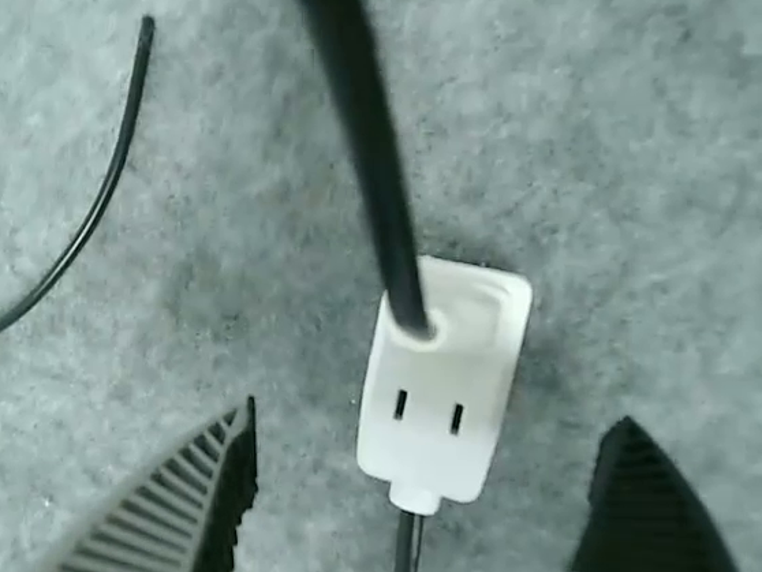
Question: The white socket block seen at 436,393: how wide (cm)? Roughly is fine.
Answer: Approx. 3 cm

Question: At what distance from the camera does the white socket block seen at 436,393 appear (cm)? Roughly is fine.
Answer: Approx. 14 cm

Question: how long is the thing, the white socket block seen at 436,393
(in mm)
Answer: Approx. 62 mm

